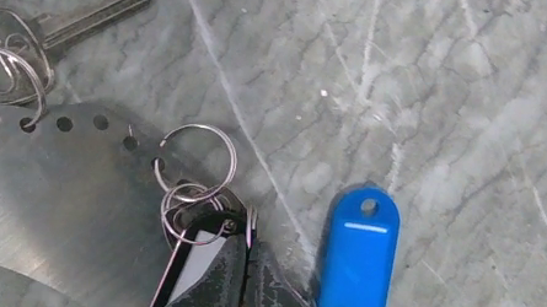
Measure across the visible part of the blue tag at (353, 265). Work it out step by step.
Actual size: about 2.1 cm
Opposite edges: (323, 260), (391, 272)
Size in pixels = sqrt((391 - 323)^2 + (272 - 260)^2) = 69 px
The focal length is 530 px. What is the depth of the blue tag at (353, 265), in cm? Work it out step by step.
Depth = focal length * actual size / size in pixels = 530 * 2.1 / 69 = 16.1 cm
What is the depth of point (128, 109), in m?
0.15
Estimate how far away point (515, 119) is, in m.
0.17
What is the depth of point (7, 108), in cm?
14.3
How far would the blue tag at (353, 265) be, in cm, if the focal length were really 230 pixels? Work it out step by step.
Depth = focal length * actual size / size in pixels = 230 * 2.1 / 69 = 7.0 cm
